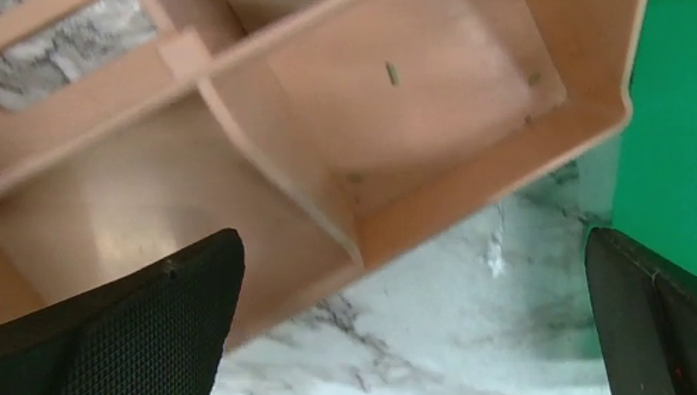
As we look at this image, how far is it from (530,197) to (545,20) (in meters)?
0.060

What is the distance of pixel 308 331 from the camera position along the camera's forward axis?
0.690 feet

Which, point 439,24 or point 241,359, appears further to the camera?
point 241,359

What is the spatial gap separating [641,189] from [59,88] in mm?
176

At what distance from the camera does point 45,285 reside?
19.6 centimetres

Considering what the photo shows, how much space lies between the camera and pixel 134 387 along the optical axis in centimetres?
10.4

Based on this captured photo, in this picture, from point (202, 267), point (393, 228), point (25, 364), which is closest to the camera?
point (25, 364)

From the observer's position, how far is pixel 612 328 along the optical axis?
124 mm

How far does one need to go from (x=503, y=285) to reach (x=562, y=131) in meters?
0.065

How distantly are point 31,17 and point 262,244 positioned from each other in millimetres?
89

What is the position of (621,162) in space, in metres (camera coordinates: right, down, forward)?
(0.092, -0.012, 0.194)

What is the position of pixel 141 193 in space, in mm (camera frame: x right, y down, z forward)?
(-60, -2, 189)

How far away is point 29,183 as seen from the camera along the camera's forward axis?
0.186 metres

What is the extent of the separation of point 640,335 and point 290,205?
0.366ft

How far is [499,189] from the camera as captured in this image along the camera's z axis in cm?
15.7

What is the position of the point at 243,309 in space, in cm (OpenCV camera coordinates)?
(-2.9, 3.1, 17.8)

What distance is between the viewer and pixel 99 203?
18.9 centimetres

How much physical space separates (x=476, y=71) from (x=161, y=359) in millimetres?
123

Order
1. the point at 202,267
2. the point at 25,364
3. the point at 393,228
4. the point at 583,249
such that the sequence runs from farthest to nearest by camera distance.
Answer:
1. the point at 583,249
2. the point at 393,228
3. the point at 202,267
4. the point at 25,364

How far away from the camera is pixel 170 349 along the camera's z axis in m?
0.116

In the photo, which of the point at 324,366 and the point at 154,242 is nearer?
the point at 154,242

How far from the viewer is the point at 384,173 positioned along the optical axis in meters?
0.193
